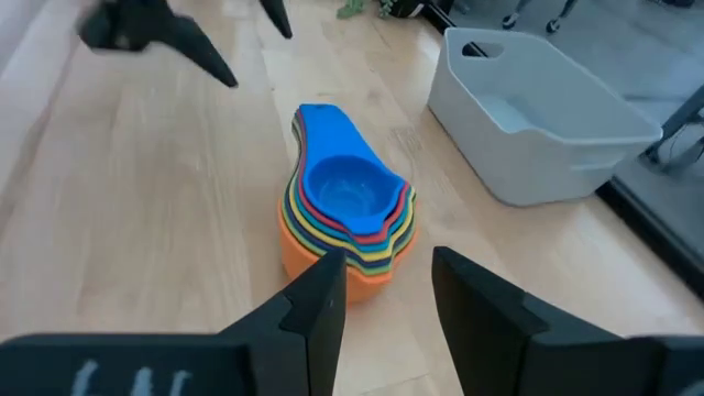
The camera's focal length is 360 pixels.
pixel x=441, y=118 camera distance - 38.9cm
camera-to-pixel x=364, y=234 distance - 18.9cm
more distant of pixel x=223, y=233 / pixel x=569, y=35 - pixel x=569, y=35
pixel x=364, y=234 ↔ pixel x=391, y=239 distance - 1.6cm
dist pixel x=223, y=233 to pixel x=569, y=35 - 410.6cm
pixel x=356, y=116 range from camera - 37.5cm
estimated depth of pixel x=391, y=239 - 19.5cm
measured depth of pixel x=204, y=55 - 26.2cm
